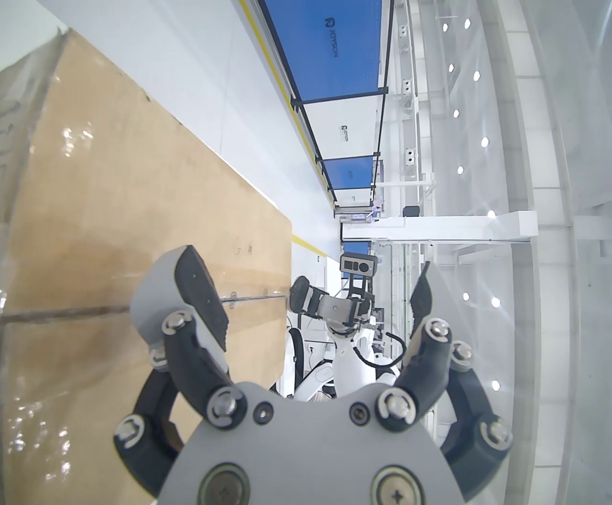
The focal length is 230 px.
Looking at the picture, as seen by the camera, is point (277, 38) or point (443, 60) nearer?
point (277, 38)

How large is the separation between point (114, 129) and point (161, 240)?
6.1 centimetres

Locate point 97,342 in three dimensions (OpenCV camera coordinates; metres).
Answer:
(-0.099, 0.041, 0.099)

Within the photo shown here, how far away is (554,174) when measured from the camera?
13.974 feet

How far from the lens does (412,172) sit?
6.047 m

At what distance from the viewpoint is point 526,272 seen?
15.662ft

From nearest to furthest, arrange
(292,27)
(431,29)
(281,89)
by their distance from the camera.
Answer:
(292,27) < (281,89) < (431,29)

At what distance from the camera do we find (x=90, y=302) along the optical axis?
3.80 inches

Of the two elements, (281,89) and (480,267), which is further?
(480,267)

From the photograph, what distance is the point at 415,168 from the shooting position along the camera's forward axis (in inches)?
237.32

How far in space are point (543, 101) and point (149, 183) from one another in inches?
279.32

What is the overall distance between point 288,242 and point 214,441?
30.8cm

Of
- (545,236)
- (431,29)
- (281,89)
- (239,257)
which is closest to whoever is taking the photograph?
(239,257)

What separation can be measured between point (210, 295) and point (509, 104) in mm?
7053

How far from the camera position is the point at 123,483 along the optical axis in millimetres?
105

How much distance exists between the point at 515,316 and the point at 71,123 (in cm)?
683.6

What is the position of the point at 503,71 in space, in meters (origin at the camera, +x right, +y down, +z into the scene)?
(4.215, -4.023, 4.583)

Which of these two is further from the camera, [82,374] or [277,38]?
[277,38]

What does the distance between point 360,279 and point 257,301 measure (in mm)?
250

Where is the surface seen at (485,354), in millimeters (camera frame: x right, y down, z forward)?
(4102, 2434, 5233)

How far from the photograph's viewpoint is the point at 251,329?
245mm

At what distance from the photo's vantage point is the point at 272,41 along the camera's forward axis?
2091 millimetres

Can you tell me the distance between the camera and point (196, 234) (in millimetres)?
162
